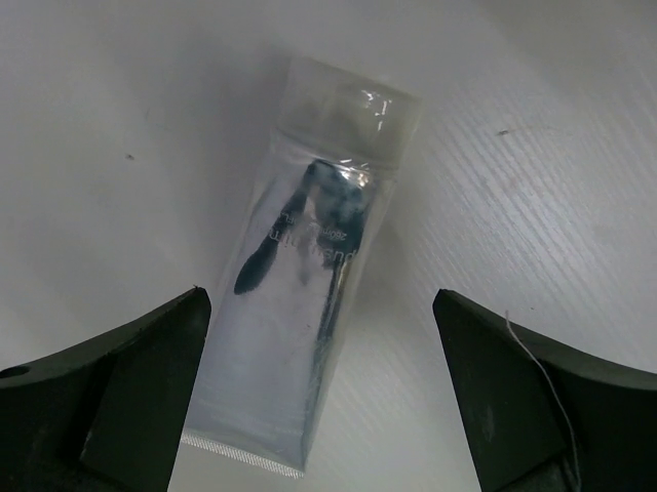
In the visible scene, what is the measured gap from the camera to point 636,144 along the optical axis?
0.507ft

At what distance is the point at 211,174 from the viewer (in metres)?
0.17

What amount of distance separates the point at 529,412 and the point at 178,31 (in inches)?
7.00

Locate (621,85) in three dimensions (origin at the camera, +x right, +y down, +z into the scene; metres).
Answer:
(0.110, -0.062, 0.150)

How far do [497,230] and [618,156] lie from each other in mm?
53

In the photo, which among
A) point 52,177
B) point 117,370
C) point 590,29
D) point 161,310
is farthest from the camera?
point 52,177

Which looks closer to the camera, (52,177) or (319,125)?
(319,125)

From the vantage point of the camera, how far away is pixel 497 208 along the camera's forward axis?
0.17 m

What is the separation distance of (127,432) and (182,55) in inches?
5.59

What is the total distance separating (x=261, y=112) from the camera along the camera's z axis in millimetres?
165

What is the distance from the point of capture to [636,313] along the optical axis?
17.3 centimetres

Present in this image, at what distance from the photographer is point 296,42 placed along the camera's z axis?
0.514ft

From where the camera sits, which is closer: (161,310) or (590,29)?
(161,310)

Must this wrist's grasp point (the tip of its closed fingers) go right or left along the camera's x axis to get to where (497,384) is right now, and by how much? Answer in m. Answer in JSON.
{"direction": "right", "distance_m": 0.043}

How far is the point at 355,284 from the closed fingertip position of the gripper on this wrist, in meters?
0.03

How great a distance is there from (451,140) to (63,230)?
0.18 m

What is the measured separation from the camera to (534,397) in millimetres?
81

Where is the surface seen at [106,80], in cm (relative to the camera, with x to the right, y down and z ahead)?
(-9.5, -7.2, 16.8)

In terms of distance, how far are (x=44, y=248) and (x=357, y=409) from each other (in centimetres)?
17.3

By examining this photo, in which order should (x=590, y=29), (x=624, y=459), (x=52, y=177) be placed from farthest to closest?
(x=52, y=177)
(x=590, y=29)
(x=624, y=459)

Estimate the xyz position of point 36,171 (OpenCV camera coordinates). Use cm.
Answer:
(-13.5, -3.6, 18.2)

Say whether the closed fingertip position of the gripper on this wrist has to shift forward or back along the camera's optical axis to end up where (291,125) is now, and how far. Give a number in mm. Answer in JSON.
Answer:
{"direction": "back", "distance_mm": 19}

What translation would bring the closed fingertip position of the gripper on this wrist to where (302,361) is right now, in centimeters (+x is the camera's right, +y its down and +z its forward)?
(-1.0, 2.9, 2.3)

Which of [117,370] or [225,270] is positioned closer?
[117,370]

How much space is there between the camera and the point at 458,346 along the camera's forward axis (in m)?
0.13

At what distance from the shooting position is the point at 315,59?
157mm

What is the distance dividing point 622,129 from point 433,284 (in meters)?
0.10
